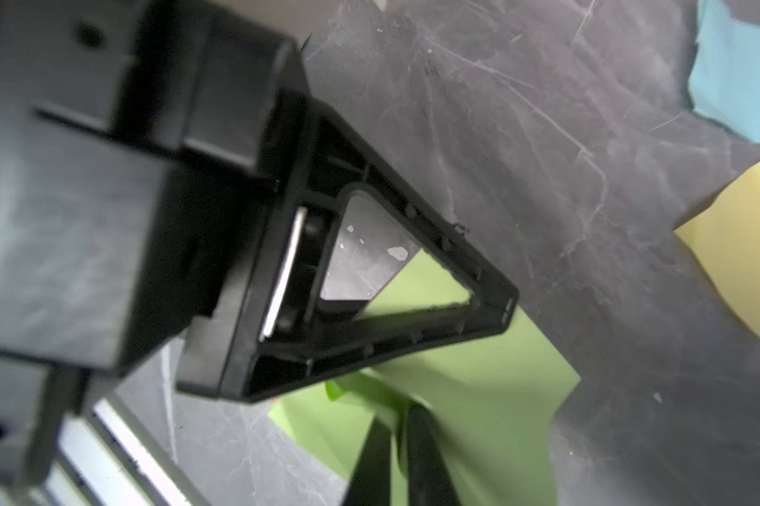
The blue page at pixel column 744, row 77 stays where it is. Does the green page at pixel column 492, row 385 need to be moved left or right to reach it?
right
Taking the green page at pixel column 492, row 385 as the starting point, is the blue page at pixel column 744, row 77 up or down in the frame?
up
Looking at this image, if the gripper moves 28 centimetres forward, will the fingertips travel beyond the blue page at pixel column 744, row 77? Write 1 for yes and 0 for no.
1
